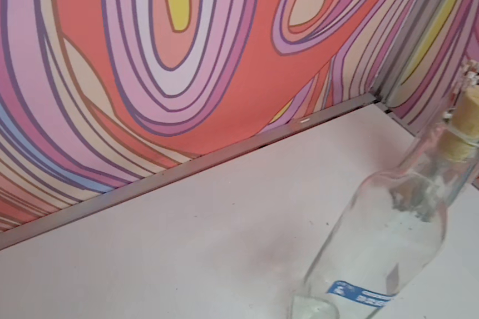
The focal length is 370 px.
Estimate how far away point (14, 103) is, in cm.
35.1
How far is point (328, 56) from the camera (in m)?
0.59
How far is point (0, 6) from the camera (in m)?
0.30
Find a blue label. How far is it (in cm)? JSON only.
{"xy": [344, 289], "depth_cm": 29.5}
